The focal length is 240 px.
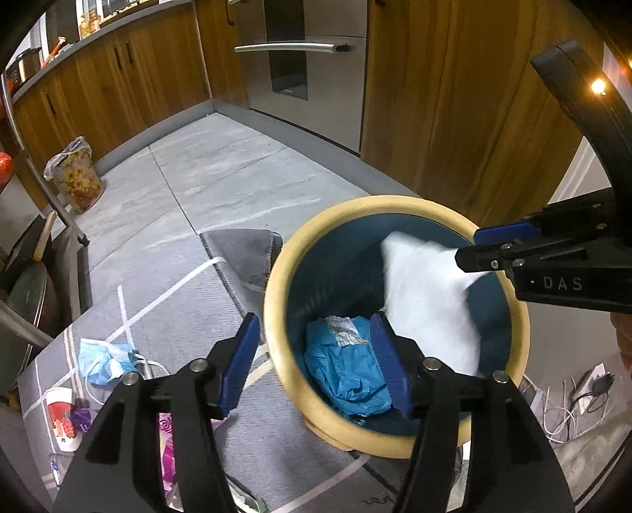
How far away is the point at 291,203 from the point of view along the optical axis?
646 millimetres

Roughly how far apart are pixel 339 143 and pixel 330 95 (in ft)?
0.474

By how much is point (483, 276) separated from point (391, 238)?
0.402 feet

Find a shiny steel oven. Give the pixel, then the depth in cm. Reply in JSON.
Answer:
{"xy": [304, 71], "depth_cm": 51.8}

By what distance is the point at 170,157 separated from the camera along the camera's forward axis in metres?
0.877

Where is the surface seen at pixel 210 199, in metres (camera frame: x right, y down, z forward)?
(-0.310, -0.179, 0.675)

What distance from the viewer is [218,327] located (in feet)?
0.691

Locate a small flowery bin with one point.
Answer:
(77, 180)

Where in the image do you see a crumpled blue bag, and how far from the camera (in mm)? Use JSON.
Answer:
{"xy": [348, 374], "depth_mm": 274}

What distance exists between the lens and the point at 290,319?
0.205 meters

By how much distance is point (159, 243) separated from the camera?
583mm

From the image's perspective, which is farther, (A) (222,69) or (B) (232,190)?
(A) (222,69)

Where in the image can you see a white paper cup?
(61,418)

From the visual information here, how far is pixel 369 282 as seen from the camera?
1.187 feet

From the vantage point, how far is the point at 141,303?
0.739ft

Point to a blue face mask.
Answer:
(105, 361)

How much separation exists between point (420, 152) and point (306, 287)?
1.265 feet

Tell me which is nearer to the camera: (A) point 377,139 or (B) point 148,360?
(B) point 148,360

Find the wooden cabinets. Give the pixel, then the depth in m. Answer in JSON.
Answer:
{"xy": [454, 110], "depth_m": 0.317}

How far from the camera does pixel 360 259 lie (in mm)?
308

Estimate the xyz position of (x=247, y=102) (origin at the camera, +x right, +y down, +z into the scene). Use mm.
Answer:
(-276, -657, 840)

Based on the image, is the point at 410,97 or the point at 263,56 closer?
the point at 410,97

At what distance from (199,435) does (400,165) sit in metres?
0.572
